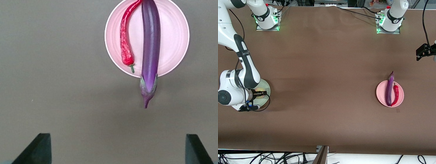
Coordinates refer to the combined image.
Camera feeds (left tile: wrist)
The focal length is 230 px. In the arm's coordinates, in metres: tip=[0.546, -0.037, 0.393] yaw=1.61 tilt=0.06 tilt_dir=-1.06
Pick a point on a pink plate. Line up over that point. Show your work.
Pink plate: pixel (172, 35)
Spot straight below the gripper: (138, 59)
Gap right in the image ≈ 0.083 m
Gap up in the image ≈ 0.057 m
Image right, in the arm's axes = (cos(yaw), sin(yaw)) = (cos(1.61), sin(1.61)) = (-0.039, 0.999)
Image up, in the arm's axes = (-sin(yaw), cos(yaw)) = (-0.999, -0.039)
Move = gap right * image right + gap up * image up = 0.083 * (-0.039, 0.999) + 0.057 * (-0.999, -0.039) = (-0.060, 0.081) m
Goal = tip + move = (0.546, -0.037) + (-0.060, 0.081) = (0.486, 0.044) m
Distance to move = sqrt((-0.060)^2 + 0.081^2) = 0.101 m
Lined up to begin with (within 0.02 m)? 0.101 >= 0.02, so no
